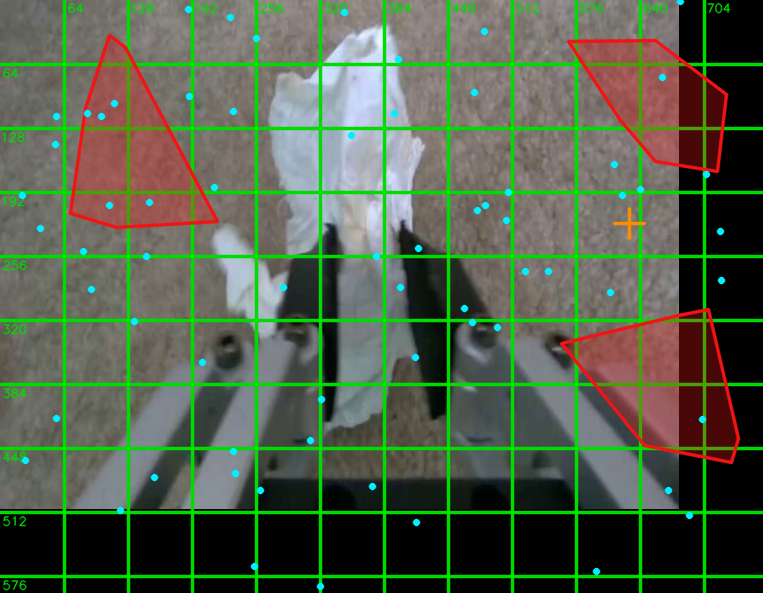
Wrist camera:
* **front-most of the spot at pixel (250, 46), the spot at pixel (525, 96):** The spot at pixel (525, 96)
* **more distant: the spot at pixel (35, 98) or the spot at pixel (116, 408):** The spot at pixel (35, 98)
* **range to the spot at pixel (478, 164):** 14.7 centimetres
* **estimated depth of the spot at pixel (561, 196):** 13.9 centimetres
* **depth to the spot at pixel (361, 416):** 12.2 centimetres
